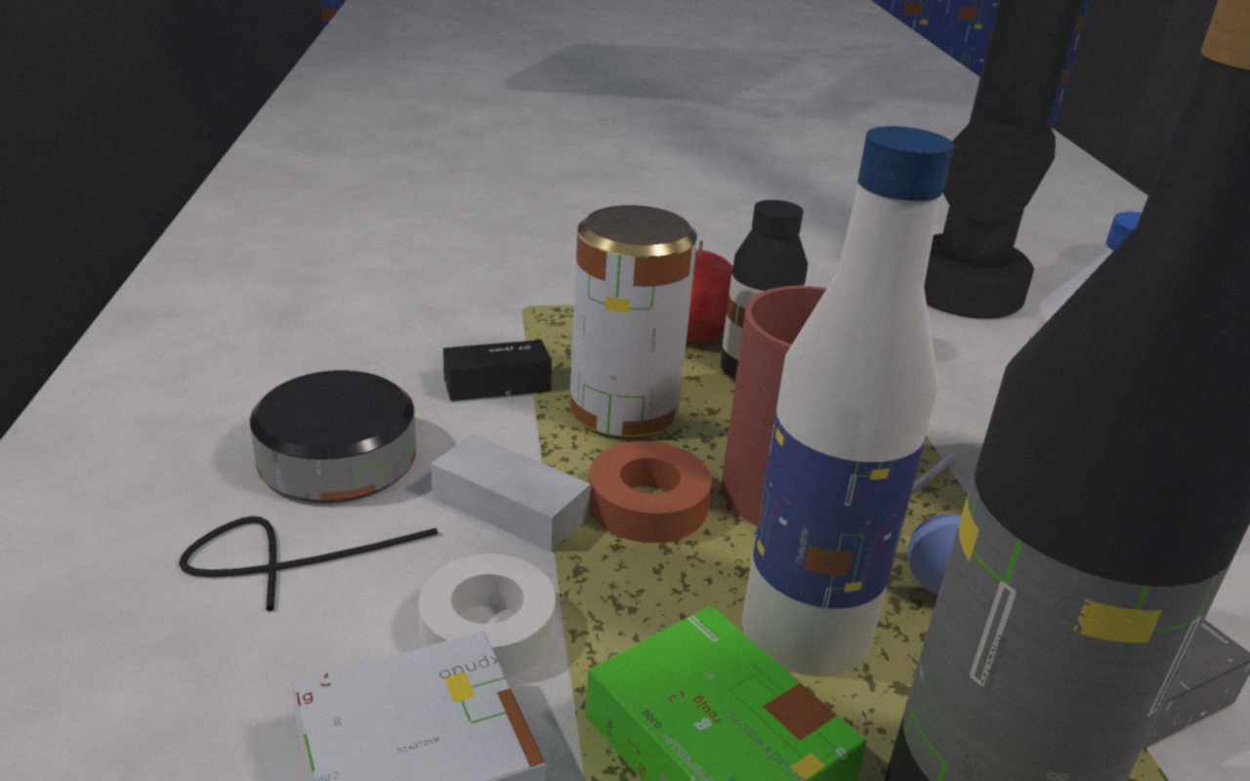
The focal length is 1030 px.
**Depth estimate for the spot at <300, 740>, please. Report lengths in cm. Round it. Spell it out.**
Forty centimetres

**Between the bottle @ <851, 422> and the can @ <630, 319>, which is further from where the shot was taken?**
The can

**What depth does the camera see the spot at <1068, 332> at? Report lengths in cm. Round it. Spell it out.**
Twenty-nine centimetres

